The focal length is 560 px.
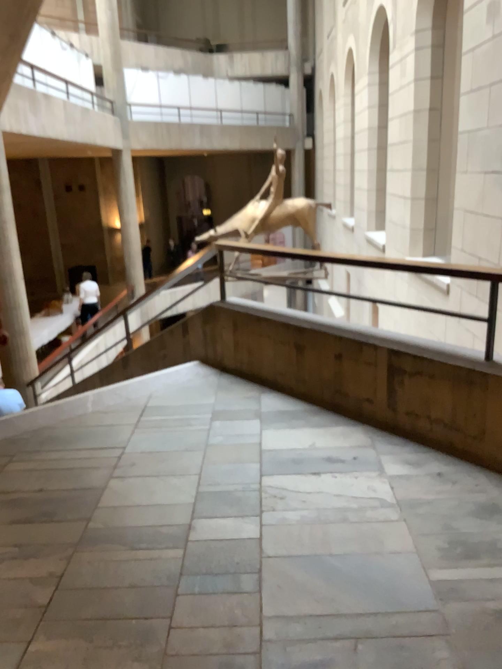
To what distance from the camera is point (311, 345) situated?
3.49 meters

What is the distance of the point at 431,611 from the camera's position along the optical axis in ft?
6.13

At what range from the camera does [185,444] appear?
10.3ft

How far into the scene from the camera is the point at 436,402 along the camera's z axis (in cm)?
286

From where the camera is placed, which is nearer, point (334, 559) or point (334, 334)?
point (334, 559)

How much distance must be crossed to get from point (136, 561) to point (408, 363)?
5.42ft

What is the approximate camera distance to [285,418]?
3410 millimetres

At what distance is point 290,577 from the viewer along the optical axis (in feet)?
6.79

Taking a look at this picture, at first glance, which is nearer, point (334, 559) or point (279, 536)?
point (334, 559)

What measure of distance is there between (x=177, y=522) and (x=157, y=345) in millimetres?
2594

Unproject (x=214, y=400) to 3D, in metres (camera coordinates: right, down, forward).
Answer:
(-0.24, 0.49, 3.77)

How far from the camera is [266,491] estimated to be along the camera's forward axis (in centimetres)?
263

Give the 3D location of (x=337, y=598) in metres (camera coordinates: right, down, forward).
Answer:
(0.30, 0.94, 1.95)

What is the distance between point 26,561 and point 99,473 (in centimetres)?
68

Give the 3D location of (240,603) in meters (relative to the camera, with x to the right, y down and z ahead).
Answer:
(-0.03, 0.96, 1.96)

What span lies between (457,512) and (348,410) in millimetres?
1057

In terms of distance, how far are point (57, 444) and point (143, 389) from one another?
0.91 m

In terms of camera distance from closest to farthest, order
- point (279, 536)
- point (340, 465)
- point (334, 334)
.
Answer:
1. point (279, 536)
2. point (340, 465)
3. point (334, 334)

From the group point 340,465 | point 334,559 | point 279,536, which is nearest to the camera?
point 334,559

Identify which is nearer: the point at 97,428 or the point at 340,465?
the point at 340,465

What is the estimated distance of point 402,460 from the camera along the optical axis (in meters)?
2.82

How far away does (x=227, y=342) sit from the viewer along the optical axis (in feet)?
13.7

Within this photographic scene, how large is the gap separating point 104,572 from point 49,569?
0.22 meters
